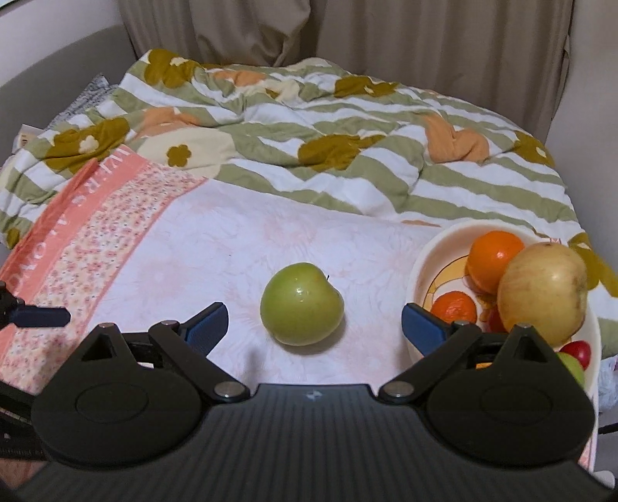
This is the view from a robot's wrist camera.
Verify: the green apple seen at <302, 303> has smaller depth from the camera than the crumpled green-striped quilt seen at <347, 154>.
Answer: yes
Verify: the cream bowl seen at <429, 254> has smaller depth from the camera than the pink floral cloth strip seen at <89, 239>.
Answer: yes
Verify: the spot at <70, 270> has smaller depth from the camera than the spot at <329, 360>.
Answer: no
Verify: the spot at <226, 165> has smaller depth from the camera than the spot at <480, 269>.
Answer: no
